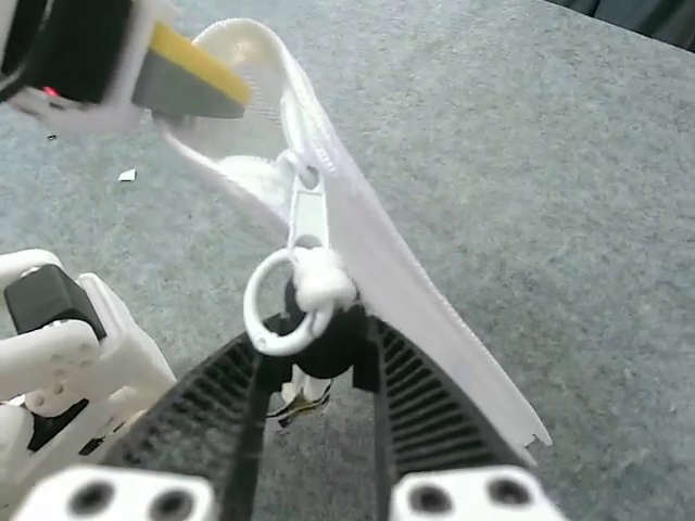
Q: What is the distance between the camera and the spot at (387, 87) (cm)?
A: 46.0 cm
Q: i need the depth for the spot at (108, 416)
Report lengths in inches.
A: 10.7 in
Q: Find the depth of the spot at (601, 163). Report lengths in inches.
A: 15.0 in
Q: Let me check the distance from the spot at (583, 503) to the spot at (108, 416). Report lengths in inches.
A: 10.1 in
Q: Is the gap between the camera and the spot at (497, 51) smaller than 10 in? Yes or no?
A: no
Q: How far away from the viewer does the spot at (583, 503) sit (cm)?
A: 25.7 cm
